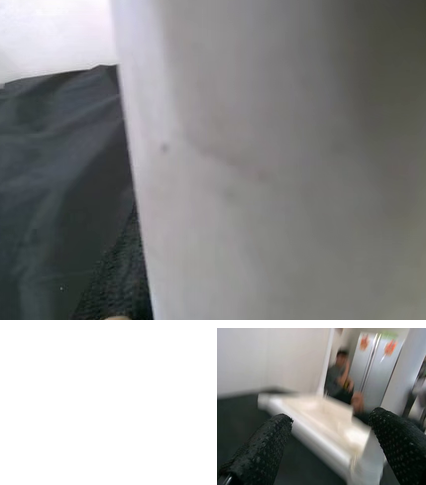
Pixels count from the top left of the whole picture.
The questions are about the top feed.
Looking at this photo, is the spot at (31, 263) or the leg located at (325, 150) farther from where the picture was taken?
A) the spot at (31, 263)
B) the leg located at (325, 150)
A) the spot at (31, 263)

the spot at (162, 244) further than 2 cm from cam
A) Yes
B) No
A) Yes

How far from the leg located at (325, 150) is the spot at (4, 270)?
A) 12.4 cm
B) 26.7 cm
B) 26.7 cm

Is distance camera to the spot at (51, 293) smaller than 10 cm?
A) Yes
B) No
B) No

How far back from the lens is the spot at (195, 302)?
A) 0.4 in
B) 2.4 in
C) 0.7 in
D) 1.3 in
B) 2.4 in

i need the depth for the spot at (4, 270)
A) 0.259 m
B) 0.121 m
A) 0.259 m

